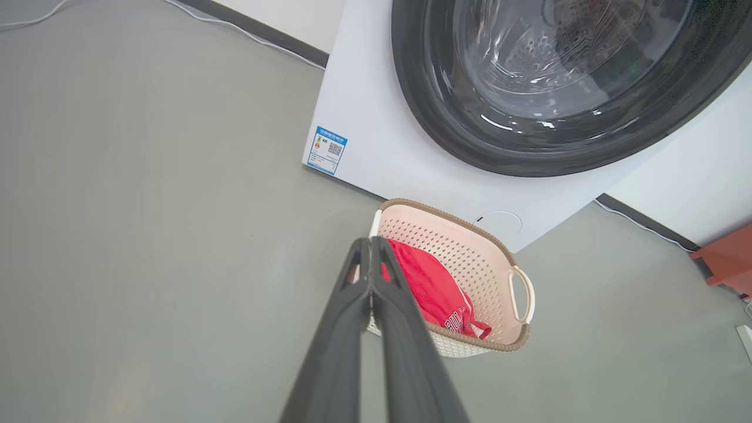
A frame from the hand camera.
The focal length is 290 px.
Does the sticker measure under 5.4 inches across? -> yep
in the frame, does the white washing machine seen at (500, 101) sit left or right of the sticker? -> right
